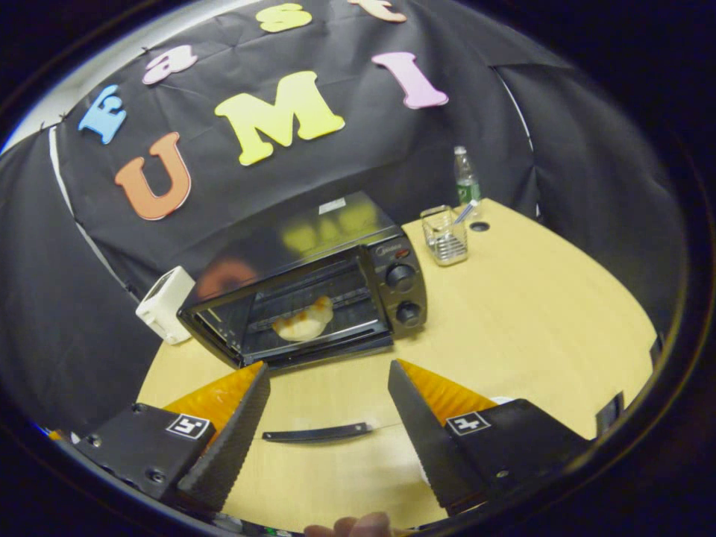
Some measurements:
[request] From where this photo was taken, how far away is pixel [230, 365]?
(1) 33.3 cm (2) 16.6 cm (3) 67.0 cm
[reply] (1)
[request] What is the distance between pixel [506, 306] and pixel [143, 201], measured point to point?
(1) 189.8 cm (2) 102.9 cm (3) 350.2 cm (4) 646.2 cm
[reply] (2)
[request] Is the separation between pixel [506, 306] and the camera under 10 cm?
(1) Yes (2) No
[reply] (2)
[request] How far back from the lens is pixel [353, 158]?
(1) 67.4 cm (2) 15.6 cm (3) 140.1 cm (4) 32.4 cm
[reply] (1)
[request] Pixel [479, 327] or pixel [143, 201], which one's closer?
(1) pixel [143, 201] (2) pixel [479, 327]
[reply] (2)
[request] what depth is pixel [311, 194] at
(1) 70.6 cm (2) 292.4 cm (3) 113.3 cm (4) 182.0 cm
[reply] (1)
